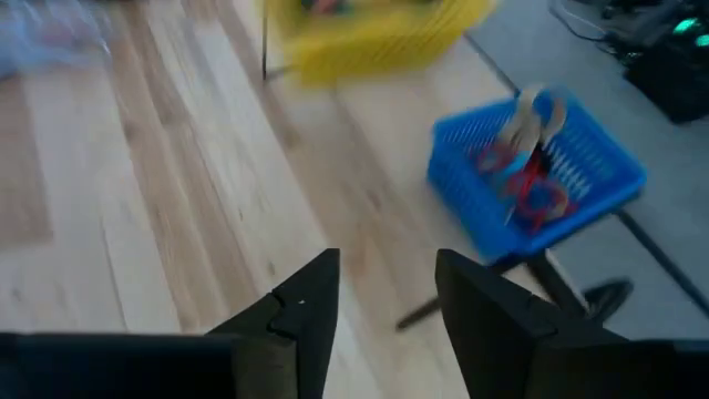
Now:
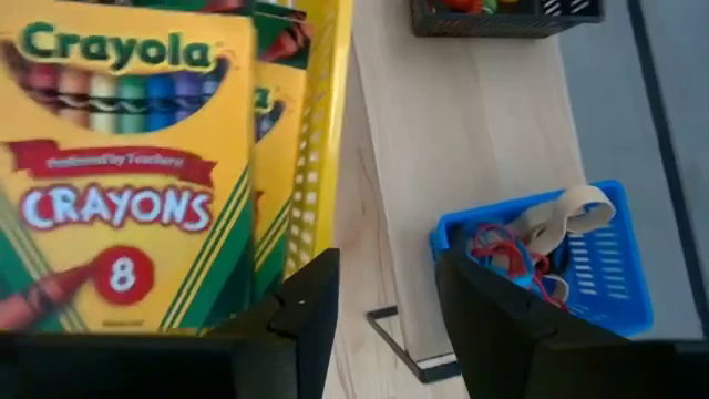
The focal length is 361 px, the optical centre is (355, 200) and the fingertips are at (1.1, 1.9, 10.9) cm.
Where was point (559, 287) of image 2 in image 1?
[556, 193]
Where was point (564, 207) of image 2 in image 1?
[525, 110]
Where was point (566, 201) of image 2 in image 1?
[523, 103]
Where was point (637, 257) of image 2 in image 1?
[606, 137]
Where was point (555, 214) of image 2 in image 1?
[524, 122]
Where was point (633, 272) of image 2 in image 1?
[610, 153]
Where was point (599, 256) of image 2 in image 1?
[576, 153]
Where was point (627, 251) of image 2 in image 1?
[596, 140]
